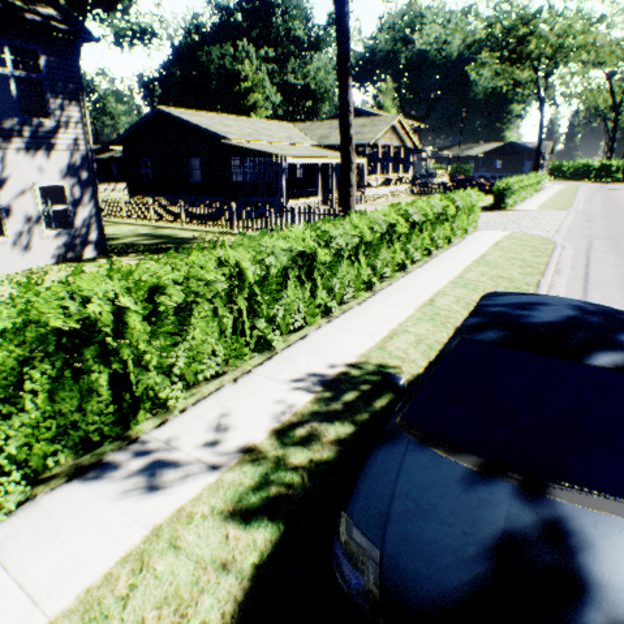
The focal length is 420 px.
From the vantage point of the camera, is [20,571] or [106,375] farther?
[106,375]

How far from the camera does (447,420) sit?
10.1ft

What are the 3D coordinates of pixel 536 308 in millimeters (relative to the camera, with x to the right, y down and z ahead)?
(2103, -40, 4064)

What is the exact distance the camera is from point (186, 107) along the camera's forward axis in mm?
59803

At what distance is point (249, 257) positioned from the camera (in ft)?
20.0

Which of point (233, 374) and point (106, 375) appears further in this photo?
point (233, 374)

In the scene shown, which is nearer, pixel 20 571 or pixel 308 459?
pixel 20 571

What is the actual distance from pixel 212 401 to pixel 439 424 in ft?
10.3

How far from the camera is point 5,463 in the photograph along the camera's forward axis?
11.2ft

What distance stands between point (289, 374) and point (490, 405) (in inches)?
132

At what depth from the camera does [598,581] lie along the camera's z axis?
7.01 feet

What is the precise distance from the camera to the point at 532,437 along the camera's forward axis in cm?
286

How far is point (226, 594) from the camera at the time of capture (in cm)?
293

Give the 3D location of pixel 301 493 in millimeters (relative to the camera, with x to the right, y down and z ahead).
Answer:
(-106, 1654, 3853)

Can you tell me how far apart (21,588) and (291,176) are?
104 feet

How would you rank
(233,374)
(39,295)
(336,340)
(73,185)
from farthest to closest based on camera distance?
(73,185) → (336,340) → (233,374) → (39,295)

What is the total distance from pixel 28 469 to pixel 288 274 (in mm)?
4416

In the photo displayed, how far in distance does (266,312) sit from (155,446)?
2.71 m

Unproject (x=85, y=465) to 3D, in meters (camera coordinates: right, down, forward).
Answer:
(-2.29, 1.55, 4.12)

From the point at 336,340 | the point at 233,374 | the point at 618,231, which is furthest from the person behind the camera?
the point at 618,231

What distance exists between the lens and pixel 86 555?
125 inches

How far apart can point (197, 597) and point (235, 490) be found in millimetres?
1014

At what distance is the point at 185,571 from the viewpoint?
3.09 meters
